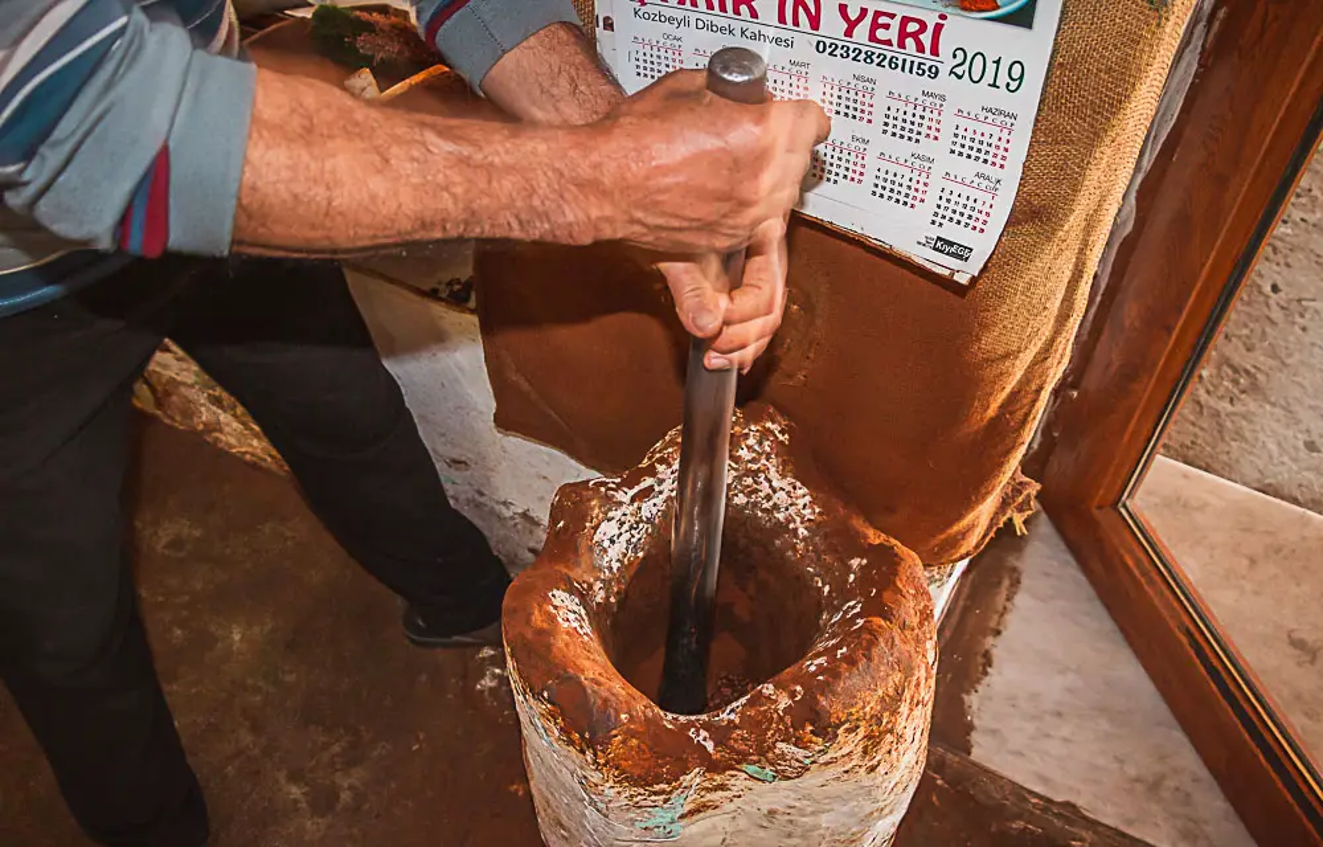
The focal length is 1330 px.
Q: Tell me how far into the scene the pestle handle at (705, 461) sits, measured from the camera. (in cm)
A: 101.6 centimeters
